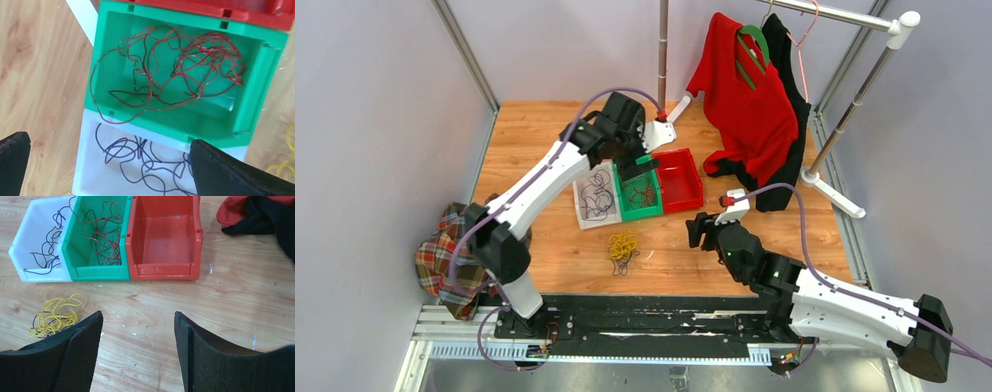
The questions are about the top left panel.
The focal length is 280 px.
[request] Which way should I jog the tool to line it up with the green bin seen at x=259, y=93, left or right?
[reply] Confirmed: right.
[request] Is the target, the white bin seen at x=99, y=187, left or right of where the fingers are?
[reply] The answer is left.
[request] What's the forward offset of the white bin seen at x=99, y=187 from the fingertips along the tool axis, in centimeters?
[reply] 6.9 cm ahead.
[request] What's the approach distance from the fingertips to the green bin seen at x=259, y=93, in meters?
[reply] Around 0.111 m to go.
